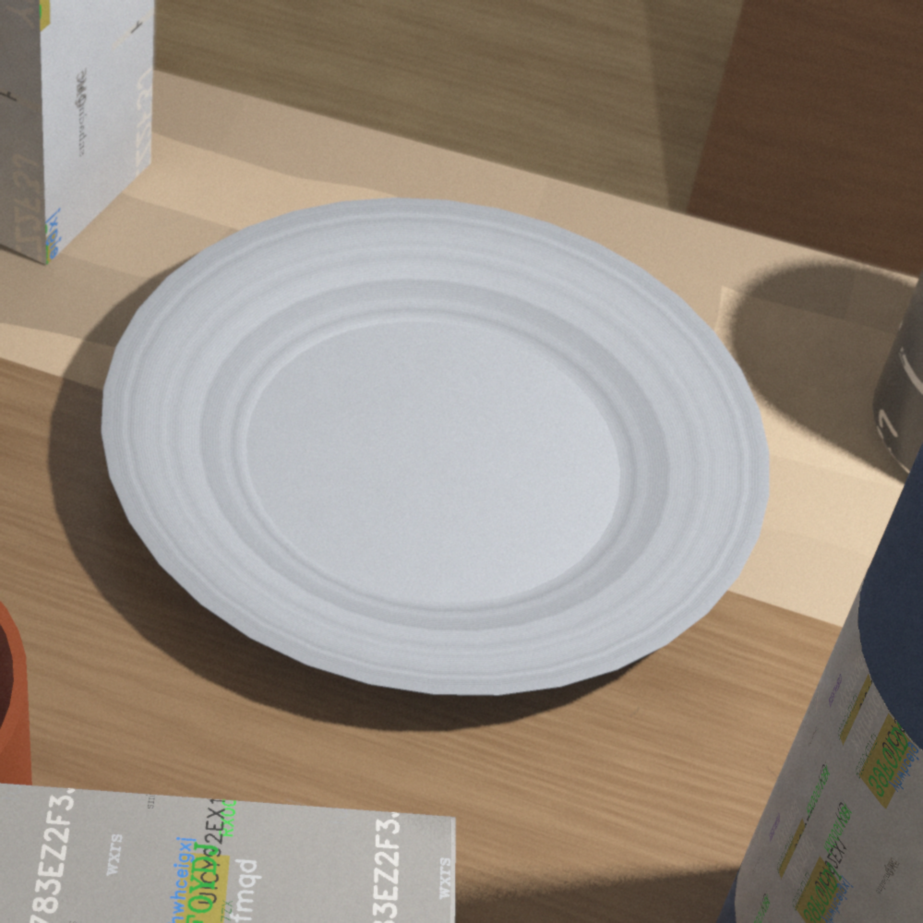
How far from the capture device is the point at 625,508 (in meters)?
0.650

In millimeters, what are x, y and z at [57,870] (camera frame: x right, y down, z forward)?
(-65, 66, 336)

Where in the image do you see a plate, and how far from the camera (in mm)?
[436, 446], 659 mm

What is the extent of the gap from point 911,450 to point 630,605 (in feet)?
0.401

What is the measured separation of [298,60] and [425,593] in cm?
152.3

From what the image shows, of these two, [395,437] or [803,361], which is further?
[803,361]

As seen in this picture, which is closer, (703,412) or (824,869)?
(824,869)

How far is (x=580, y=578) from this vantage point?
0.628 meters

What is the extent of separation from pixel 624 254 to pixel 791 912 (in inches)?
12.38

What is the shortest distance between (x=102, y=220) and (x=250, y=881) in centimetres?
41.7

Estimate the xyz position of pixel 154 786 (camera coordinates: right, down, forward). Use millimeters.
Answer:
(-83, 88, 568)

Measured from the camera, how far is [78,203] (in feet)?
2.297

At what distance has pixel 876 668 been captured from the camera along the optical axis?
1.388 ft

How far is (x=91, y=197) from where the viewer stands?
0.707 metres

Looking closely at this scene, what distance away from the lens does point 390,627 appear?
601mm

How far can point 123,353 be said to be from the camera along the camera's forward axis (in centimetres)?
64.7

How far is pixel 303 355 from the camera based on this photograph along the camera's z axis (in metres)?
0.678

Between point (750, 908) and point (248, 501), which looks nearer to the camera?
point (750, 908)
